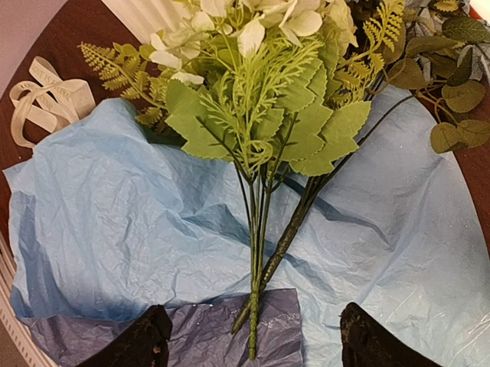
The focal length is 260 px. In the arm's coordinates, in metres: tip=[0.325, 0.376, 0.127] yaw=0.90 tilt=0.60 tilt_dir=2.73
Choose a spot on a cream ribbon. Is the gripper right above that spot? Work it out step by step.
Cream ribbon: pixel (44, 116)
Going straight down, the gripper lands at: (276, 274)
Offset right in the picture ≈ -0.308 m
Offset up in the picture ≈ 0.181 m
Picture right, in the arm's axes = (cos(yaw), sin(yaw)) = (cos(0.90), sin(0.90)) = (0.622, 0.783)
Picture up, in the arm's axes = (-sin(yaw), cos(yaw)) = (-0.783, 0.622)
Move = offset right × picture right + offset up × picture up = -0.308 × (0.622, 0.783) + 0.181 × (-0.783, 0.622) = (-0.333, -0.129) m
Target = tip + move = (0.325, 0.376) + (-0.333, -0.129) = (-0.008, 0.247) m
Distance to move = √((-0.333)² + (-0.129)²) = 0.357 m
Lined up (within 0.02 m)? 0.357 ≥ 0.02, so no
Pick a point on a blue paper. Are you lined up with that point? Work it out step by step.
Blue paper: pixel (126, 225)
Going straight down, the gripper lands at: (276, 274)
Offset right in the picture ≈ -0.125 m
Offset up in the picture ≈ 0.039 m
Picture right, in the arm's axes = (cos(yaw), sin(yaw)) = (cos(0.90), sin(0.90)) = (0.622, 0.783)
Picture up, in the arm's axes = (-sin(yaw), cos(yaw)) = (-0.783, 0.622)
Move = offset right × picture right + offset up × picture up = -0.125 × (0.622, 0.783) + 0.039 × (-0.783, 0.622) = (-0.108, -0.074) m
Target = tip + move = (0.325, 0.376) + (-0.108, -0.074) = (0.217, 0.302) m
Distance to move = √((-0.108)² + (-0.074)²) = 0.131 m
Lined up (within 0.02 m)? 0.131 ≥ 0.02, so no
